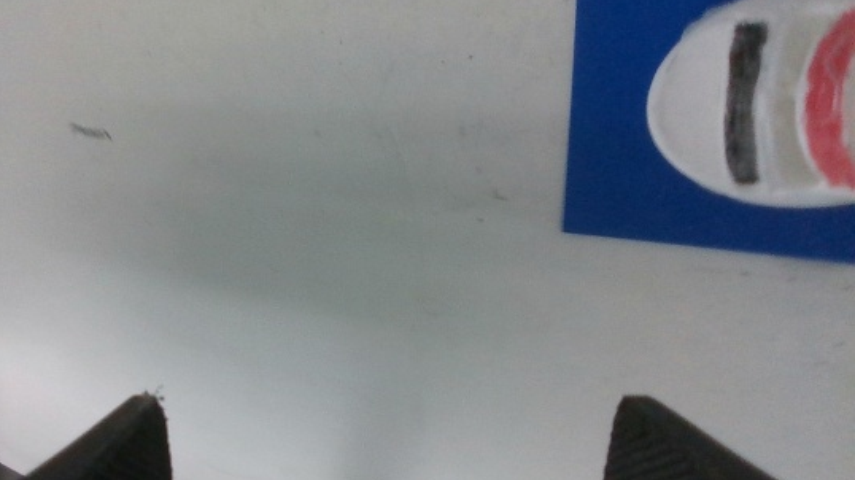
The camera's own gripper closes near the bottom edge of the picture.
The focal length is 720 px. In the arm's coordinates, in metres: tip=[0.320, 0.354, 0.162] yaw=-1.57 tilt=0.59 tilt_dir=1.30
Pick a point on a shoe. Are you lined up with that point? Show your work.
Shoe: pixel (776, 116)
Going straight down, the gripper lands at: (618, 281)
Error right in the picture ≈ 0.044 m
Error up in the picture ≈ 0.057 m
Picture right, in the arm's axes = (cos(yaw), sin(yaw)) = (cos(-1.57), sin(-1.57)) = (0.001, -1.000)
Picture up, in the arm's axes = (-sin(yaw), cos(yaw)) = (1.000, 0.001)
Move = error right · picture right + error up · picture up = 0.044 · (0.001, -1.000) + 0.057 · (1.000, 0.001) = (0.057, -0.044) m
Target = tip + move = (0.320, 0.354) + (0.057, -0.044) = (0.377, 0.310) m
Length of the move = √(0.057² + (-0.044)²) = 0.072 m
Lined up (within 0.02 m)? 0.072 ≥ 0.02, so no
